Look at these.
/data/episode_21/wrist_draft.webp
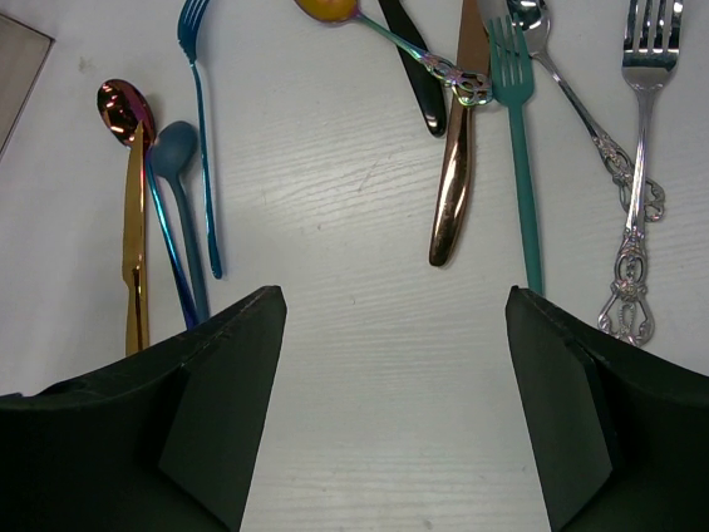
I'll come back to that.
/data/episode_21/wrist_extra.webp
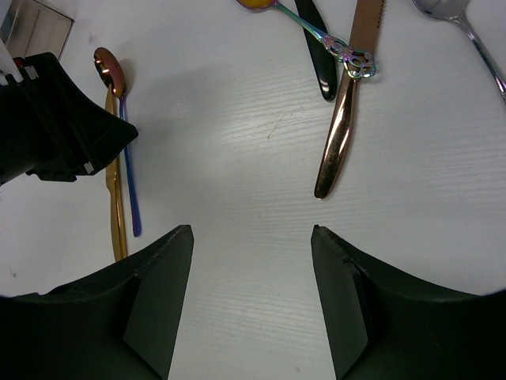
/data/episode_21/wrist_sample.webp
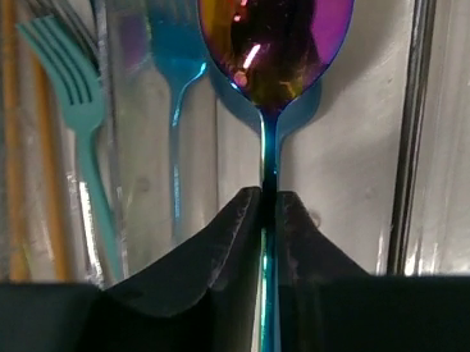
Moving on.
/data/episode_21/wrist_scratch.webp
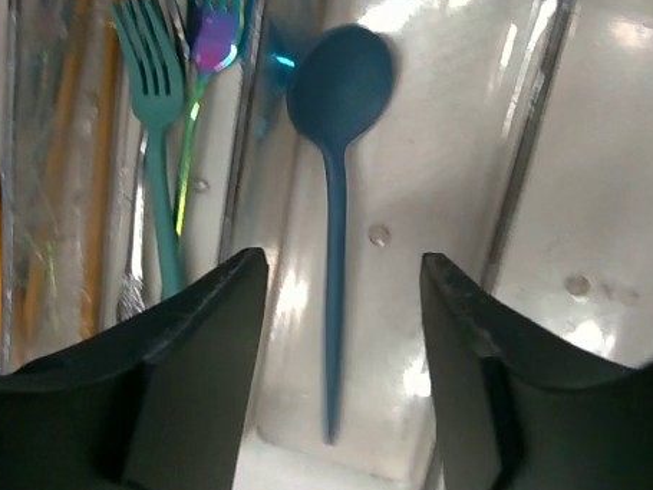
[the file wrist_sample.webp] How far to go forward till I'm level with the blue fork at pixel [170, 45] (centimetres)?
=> 5.6 cm
